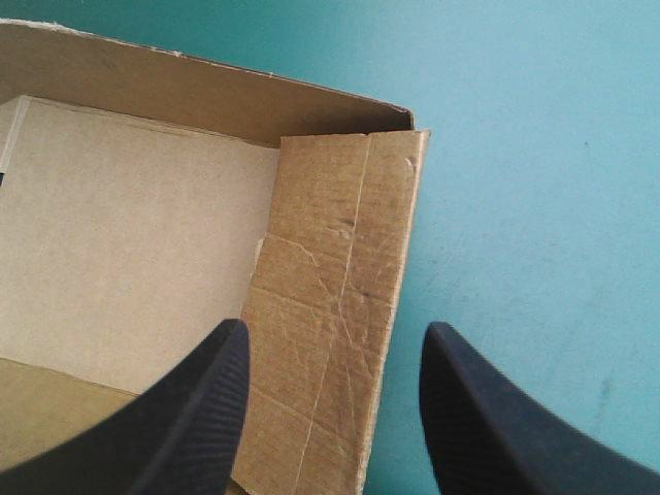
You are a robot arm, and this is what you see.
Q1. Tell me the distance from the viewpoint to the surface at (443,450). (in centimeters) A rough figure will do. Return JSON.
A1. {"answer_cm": 10}

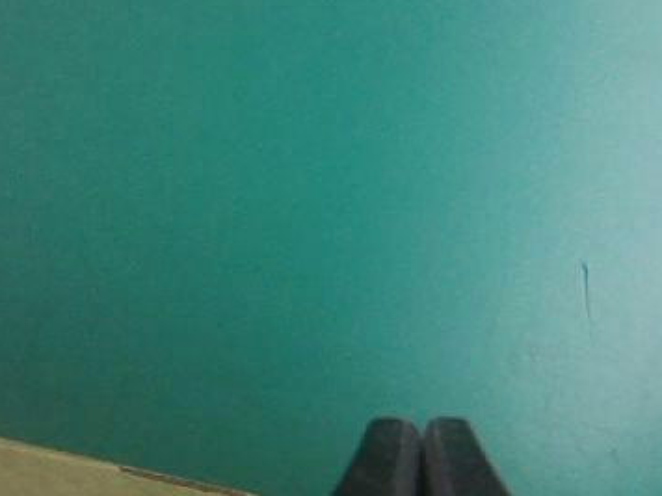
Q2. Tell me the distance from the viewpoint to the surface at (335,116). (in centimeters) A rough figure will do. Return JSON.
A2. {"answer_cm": 33}

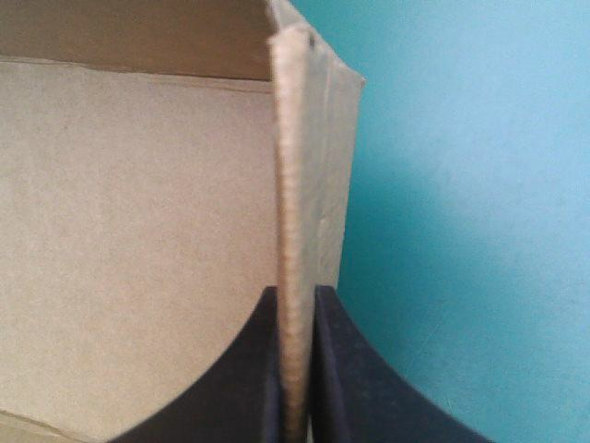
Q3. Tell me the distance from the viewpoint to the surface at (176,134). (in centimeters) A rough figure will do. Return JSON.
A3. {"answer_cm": 18}

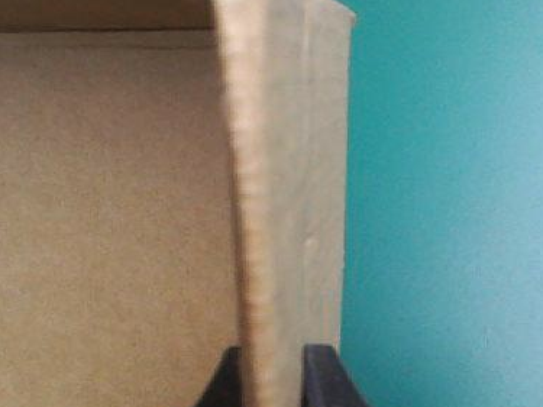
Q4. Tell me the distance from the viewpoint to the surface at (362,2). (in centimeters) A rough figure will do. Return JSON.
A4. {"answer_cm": 46}

